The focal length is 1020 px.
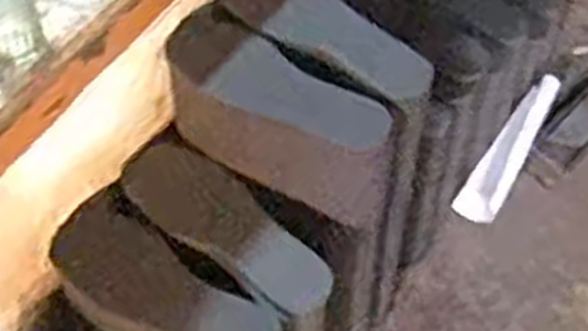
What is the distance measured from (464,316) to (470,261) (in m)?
0.085

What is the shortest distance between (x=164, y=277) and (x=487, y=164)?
2.085 feet

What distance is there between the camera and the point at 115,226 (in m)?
1.122

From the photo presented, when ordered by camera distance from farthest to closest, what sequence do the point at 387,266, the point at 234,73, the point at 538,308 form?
1. the point at 538,308
2. the point at 387,266
3. the point at 234,73

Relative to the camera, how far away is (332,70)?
3.581ft

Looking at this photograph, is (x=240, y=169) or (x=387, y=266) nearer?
(x=240, y=169)

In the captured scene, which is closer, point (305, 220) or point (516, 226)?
point (305, 220)

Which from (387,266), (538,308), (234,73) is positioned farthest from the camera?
(538,308)

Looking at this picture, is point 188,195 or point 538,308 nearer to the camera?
point 188,195

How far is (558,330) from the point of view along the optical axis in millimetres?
1524

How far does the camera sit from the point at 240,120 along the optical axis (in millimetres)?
1125

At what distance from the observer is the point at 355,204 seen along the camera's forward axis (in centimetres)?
115.0

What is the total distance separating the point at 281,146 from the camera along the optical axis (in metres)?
1.133

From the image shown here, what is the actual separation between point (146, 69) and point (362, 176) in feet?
0.876

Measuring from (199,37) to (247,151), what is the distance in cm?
14.3

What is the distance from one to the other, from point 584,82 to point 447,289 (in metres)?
0.437

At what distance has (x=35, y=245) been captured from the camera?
3.573 ft

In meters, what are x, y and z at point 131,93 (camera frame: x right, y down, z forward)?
(-0.177, -0.079, 1.114)

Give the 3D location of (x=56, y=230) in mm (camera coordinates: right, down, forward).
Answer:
(-251, 67, 1093)

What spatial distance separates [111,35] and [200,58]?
14.4 cm

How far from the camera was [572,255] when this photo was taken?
1574mm

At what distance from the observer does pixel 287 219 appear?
1.150 m

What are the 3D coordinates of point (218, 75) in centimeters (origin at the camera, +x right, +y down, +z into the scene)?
(-8.1, -9.8, 109.8)
